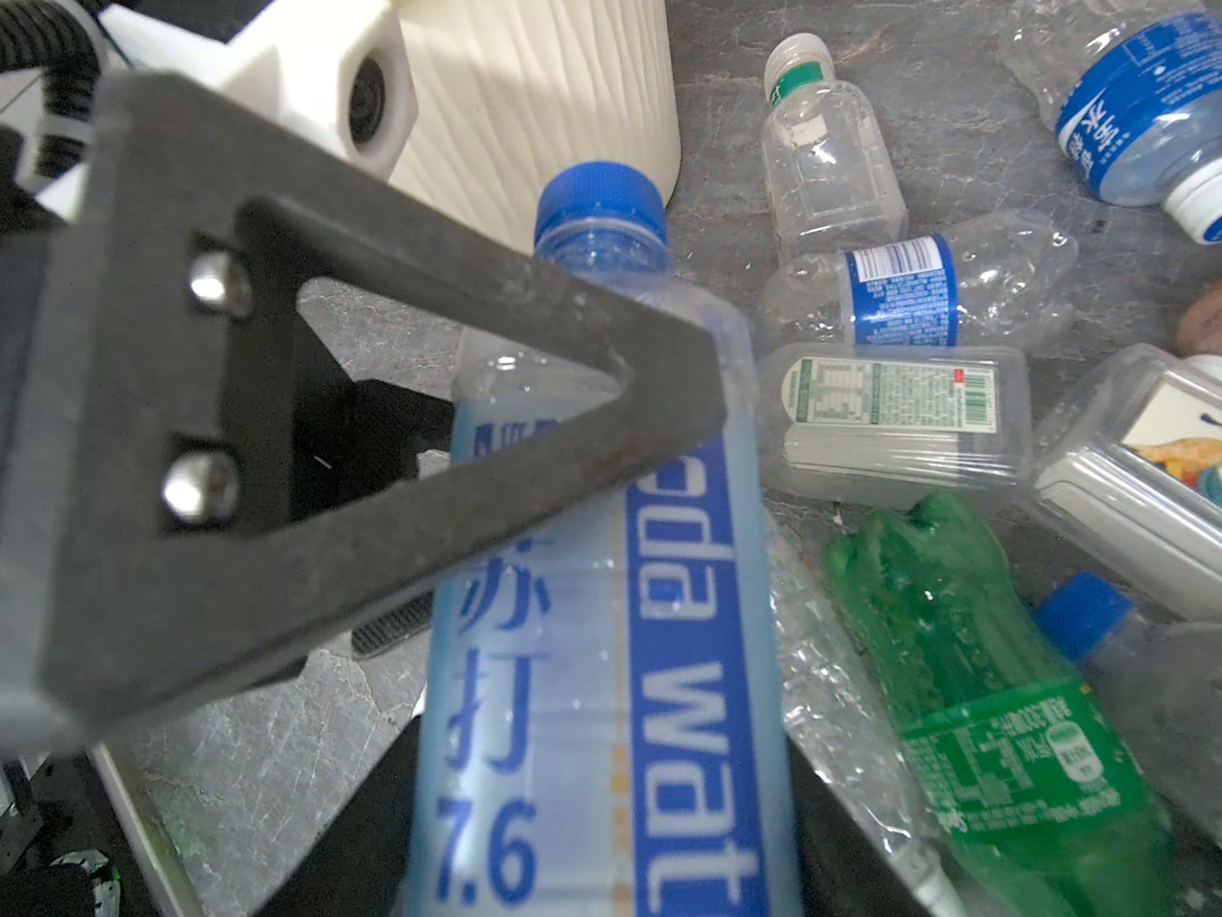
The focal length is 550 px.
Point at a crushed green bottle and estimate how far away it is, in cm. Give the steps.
Location: (972, 659)
Edges: (918, 779), (1080, 677)
Apparent size = sqrt((1080 - 918)^2 + (779 - 677)^2) = 191 px
Physical size: about 5.8 cm
Distance from the camera = focal length * physical size / apparent size = 550 * 5.8 / 191 = 16.7 cm
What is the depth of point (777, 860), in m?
0.07
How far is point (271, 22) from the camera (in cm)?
10.5
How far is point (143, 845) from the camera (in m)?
0.30
